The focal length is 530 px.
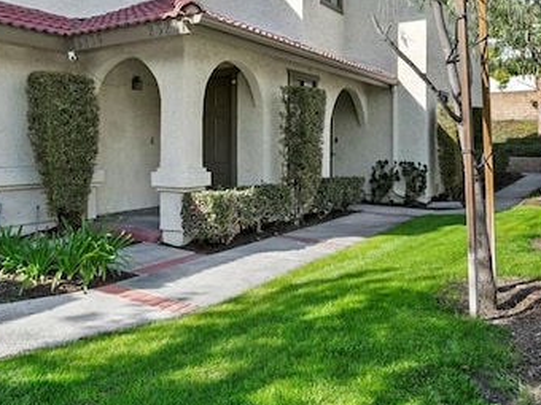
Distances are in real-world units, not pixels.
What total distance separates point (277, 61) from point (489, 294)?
7928 mm

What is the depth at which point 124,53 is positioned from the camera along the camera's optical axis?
32.6 ft

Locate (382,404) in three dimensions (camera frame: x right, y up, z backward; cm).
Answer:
(76, -138, -377)

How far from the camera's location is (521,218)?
1205cm

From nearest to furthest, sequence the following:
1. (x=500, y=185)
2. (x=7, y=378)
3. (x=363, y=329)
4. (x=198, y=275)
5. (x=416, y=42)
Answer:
(x=7, y=378) → (x=363, y=329) → (x=198, y=275) → (x=416, y=42) → (x=500, y=185)

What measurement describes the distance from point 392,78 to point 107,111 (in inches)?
340

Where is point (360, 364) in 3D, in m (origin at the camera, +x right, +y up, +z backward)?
(0.71, -1.30, -4.40)

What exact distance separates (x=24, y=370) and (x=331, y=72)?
37.0 feet

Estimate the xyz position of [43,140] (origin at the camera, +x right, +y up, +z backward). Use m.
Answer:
(-4.21, 1.15, -9.44)

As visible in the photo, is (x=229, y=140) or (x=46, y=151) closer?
(x=46, y=151)

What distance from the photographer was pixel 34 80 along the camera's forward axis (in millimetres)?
9408

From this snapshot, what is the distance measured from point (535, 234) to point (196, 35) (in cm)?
702

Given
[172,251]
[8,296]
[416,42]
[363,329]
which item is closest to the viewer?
[363,329]

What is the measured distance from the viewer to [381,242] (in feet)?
33.3

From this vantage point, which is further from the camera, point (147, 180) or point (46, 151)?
point (147, 180)

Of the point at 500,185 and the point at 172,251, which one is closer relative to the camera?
the point at 172,251

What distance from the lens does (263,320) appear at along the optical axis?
5649 millimetres

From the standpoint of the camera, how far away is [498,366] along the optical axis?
434 centimetres

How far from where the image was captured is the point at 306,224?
12488 millimetres

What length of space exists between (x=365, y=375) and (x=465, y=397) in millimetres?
717

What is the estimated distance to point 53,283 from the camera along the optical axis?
690 cm

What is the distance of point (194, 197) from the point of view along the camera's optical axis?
376 inches

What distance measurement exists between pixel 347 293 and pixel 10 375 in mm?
3772
